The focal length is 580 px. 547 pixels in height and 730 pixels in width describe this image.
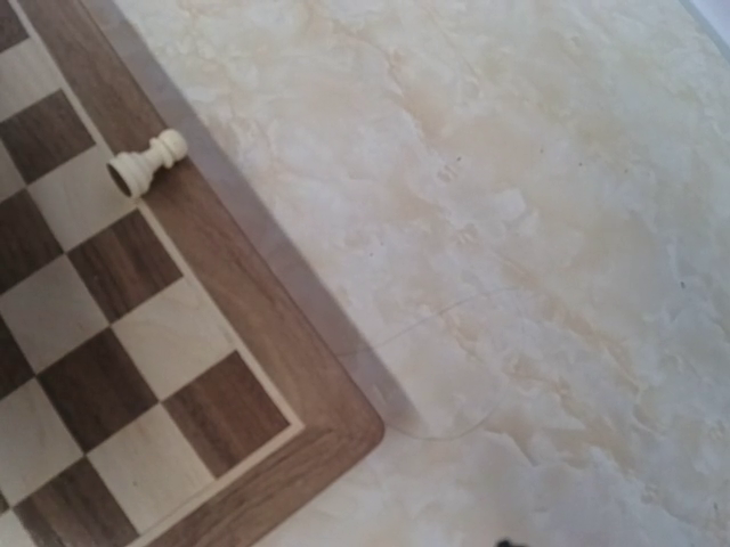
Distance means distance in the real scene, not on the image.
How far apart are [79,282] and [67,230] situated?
0.76 inches

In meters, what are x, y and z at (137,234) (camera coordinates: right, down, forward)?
(-0.076, -0.014, 0.193)

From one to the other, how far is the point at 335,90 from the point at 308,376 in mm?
132

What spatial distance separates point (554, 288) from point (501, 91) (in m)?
0.099

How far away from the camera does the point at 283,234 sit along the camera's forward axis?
0.752 ft

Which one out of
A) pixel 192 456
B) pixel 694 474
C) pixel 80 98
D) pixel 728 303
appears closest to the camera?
pixel 192 456

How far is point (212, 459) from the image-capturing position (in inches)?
6.95

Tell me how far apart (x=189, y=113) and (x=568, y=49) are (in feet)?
0.645

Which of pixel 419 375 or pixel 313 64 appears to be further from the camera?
pixel 313 64

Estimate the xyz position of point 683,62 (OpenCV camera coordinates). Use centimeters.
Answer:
(19.1, -12.5, 30.5)

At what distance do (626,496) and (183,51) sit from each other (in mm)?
273

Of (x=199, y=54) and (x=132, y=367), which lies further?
(x=199, y=54)

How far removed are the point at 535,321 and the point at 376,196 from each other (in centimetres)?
8.5

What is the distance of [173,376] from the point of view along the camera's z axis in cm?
18.2

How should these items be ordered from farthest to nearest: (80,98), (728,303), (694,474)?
(728,303) → (694,474) → (80,98)

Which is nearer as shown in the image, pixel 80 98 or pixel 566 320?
pixel 80 98

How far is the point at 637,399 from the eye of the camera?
0.236m

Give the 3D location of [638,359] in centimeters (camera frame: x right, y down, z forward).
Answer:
(12.4, 3.8, 24.2)

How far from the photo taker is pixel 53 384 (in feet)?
0.568

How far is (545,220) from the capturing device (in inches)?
9.97

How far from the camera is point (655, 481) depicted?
227 mm

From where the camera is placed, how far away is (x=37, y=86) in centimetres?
20.2

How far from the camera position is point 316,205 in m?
0.235
